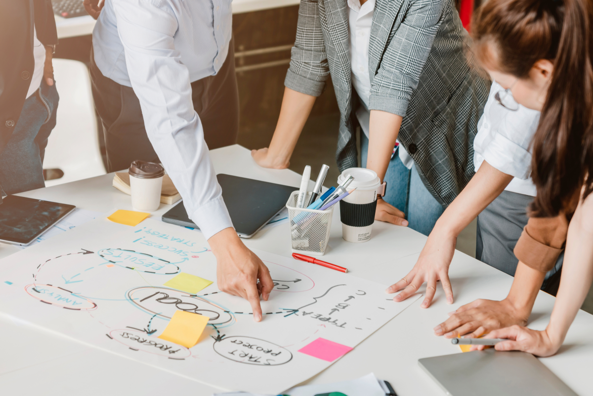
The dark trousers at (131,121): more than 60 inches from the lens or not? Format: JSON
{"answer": true}
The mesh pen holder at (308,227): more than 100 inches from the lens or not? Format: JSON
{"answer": false}
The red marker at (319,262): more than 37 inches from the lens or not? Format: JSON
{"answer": true}
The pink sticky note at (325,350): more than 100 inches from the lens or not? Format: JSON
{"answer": false}
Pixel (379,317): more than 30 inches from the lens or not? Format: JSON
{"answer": true}
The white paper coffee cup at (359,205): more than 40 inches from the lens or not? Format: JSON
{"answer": true}
